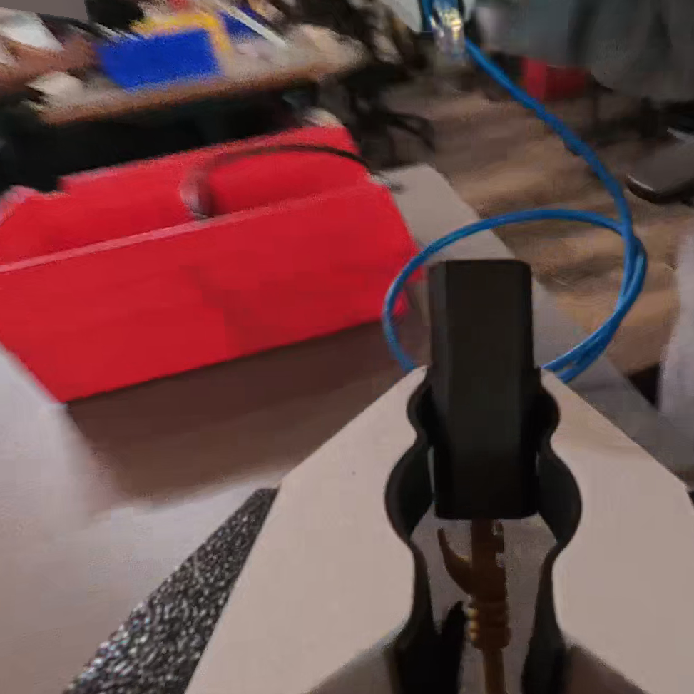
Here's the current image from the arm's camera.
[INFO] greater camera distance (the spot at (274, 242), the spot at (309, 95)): spot at (309, 95)
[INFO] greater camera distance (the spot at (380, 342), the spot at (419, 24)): spot at (380, 342)
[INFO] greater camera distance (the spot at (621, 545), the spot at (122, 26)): spot at (122, 26)
